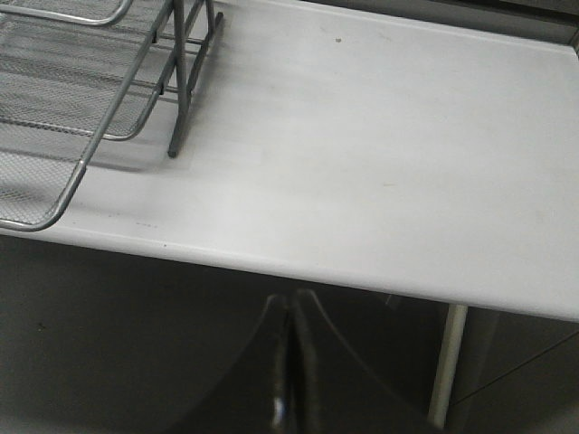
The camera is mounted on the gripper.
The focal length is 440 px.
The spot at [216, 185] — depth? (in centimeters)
The depth is 47.7 cm.
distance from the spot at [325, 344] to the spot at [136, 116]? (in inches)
16.9 in or so.
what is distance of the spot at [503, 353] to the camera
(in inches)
Maybe 30.7 in.
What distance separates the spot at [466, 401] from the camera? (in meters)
The depth is 0.911 m.
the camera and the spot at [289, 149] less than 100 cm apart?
Yep
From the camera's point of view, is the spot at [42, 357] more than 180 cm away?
Nope
